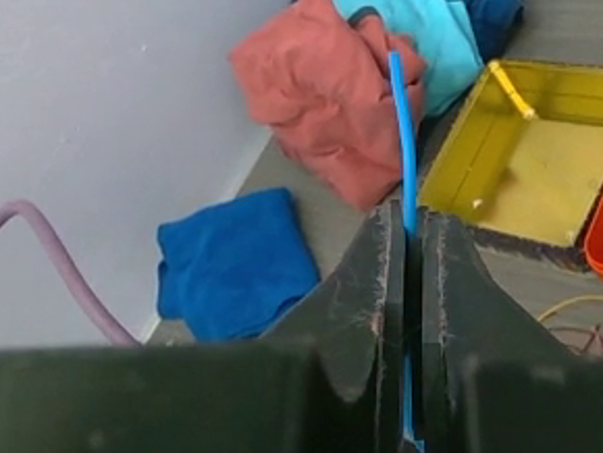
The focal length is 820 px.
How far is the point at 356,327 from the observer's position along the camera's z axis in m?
0.090

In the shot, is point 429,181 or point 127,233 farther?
point 127,233

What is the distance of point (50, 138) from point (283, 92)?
0.257m

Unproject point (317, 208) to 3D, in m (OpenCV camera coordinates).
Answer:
(0.018, -0.019, 0.863)

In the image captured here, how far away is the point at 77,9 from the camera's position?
2.849 ft

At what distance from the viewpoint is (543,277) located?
25.73 inches

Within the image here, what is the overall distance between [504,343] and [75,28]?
85.5cm

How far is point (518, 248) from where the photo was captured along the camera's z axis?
2.140 feet

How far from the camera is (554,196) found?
692mm

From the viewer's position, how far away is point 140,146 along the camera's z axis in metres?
0.951

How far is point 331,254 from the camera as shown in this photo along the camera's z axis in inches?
32.14

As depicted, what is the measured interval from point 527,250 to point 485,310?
0.571 meters

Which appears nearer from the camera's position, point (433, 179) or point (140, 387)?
point (140, 387)

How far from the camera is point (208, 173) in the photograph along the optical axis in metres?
1.020

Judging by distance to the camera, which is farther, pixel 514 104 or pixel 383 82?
pixel 514 104

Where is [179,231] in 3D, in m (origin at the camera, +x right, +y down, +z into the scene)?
(-0.126, 0.003, 0.905)

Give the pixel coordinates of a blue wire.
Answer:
(404, 121)

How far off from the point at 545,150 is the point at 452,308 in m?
0.667
